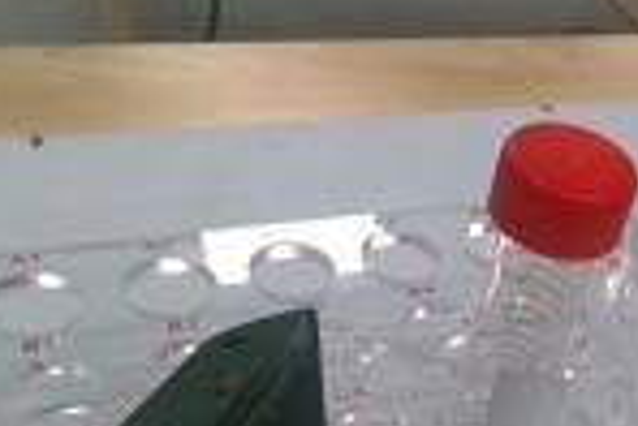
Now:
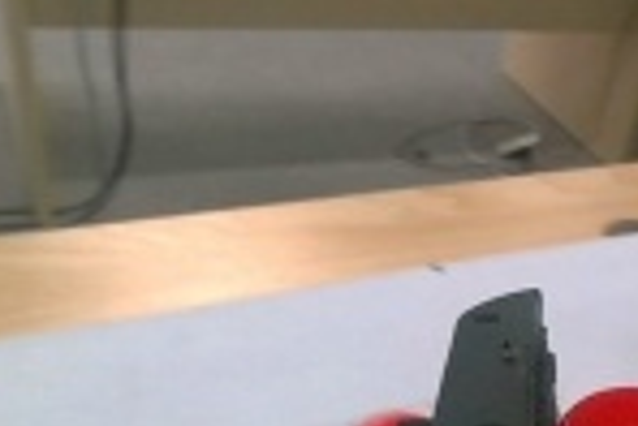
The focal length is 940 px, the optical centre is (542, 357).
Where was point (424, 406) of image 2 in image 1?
hidden
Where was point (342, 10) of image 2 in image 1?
out of view
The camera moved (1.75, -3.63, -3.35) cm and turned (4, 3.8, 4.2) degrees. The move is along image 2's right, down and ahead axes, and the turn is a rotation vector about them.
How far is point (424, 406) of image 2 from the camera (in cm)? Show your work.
Match in image 1: hidden, so can't triangulate
Depth ≈ 37.1 cm
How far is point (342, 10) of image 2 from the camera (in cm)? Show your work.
Match in image 1: out of view, so can't triangulate
Depth ≈ 155.4 cm
